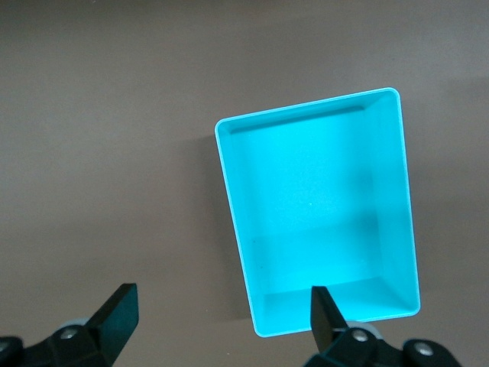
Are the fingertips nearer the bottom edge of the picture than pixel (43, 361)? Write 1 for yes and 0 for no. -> 0.
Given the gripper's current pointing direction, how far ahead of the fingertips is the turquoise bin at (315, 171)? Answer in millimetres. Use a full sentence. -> The approach-axis offset between the TCP and the turquoise bin at (315, 171) is 336 millimeters.
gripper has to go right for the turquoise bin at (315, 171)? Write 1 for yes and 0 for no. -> 1
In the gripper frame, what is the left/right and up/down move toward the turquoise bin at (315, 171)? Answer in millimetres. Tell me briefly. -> Shift 129 millimeters to the right and 43 millimeters up.
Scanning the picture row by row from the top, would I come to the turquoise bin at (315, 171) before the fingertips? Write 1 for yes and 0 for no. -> 1.
